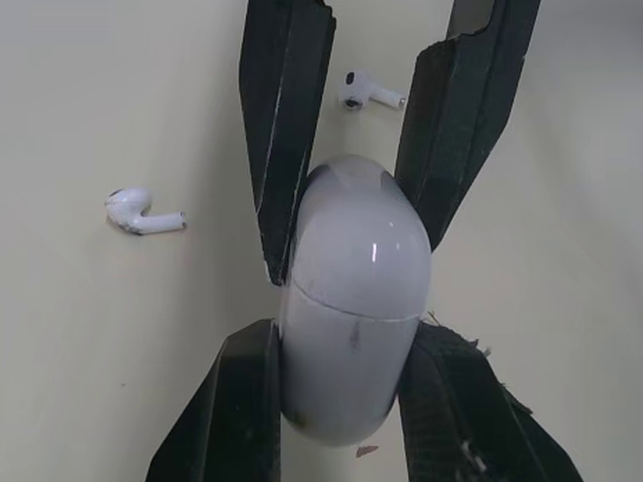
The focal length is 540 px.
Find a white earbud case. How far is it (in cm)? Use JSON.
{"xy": [353, 304], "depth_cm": 7.3}
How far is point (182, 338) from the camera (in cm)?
19.1
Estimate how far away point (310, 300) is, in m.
0.07
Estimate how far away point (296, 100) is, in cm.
9.1
